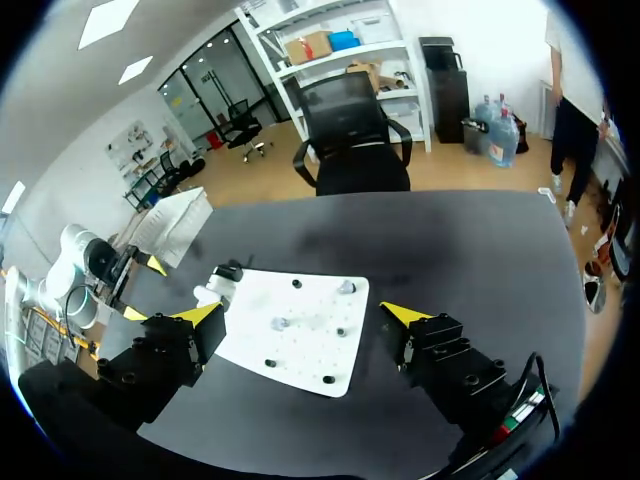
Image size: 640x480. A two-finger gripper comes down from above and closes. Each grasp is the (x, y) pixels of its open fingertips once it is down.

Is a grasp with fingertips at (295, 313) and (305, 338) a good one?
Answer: No

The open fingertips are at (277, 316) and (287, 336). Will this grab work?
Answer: Yes

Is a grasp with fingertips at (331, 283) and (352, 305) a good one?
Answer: No

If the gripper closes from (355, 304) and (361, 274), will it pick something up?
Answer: No

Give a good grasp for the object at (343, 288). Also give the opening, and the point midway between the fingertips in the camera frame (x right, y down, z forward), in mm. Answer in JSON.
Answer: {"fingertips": [[342, 299], [351, 276]], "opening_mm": 35, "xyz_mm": [51, 72, 270]}

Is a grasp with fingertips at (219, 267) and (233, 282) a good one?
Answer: No

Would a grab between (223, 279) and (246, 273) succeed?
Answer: No

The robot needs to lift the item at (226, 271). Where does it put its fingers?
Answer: [[227, 286], [237, 265]]

